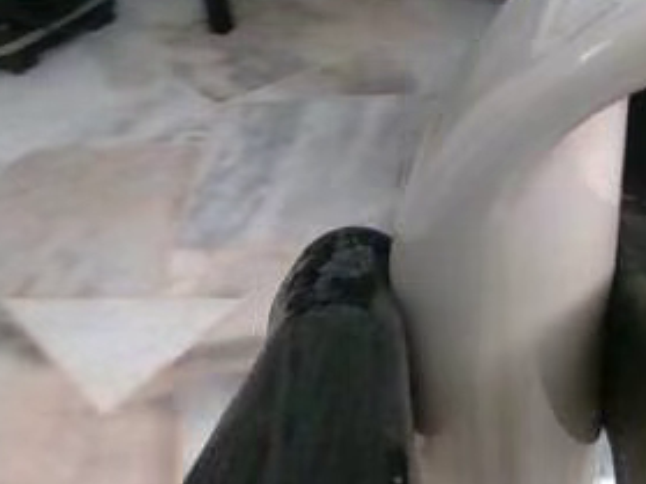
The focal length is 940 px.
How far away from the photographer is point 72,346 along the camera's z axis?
109.0 centimetres

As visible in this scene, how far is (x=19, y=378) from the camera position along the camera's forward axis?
3.495 ft

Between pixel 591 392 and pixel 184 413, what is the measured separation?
937mm

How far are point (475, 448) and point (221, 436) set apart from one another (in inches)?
1.29

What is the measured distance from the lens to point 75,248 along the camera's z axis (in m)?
1.212

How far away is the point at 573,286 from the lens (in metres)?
0.077

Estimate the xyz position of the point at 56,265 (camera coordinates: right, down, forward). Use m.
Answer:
(-0.327, 0.030, 1.195)

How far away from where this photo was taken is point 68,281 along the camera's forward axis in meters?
1.170

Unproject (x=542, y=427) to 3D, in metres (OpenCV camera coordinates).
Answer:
(0.021, 0.018, 0.088)

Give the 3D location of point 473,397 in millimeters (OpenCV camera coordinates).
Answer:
(14, 14, 85)

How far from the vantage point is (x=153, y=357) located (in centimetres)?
105.6

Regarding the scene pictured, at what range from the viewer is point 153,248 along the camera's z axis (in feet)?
3.899

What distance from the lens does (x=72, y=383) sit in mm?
1050

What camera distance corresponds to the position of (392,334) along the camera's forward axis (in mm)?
72
